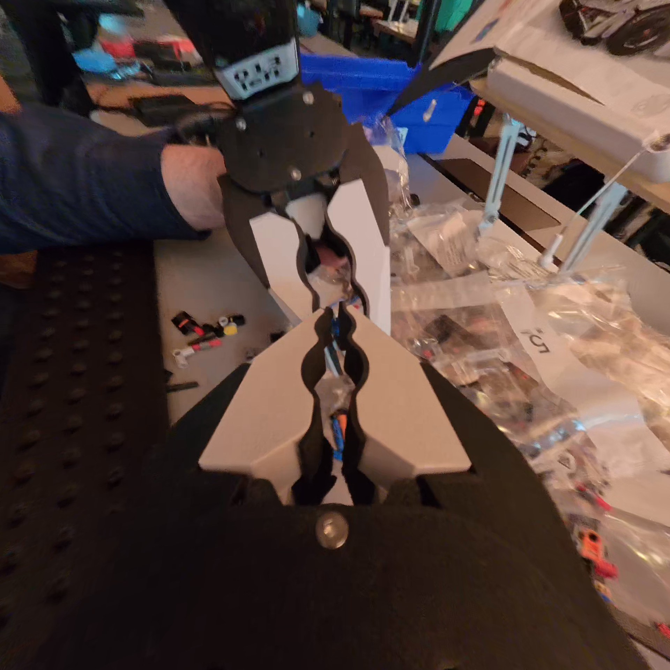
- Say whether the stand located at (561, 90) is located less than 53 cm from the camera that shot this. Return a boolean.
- True
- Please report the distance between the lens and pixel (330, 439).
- Approximately 22.0 cm.
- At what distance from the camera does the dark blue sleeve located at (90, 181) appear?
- Approximately 23.3 cm.
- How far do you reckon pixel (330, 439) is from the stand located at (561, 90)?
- Approximately 33.8 cm.
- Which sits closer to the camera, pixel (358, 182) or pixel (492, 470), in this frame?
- Pixel (492, 470).
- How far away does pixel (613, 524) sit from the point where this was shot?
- Approximately 20.2 cm.
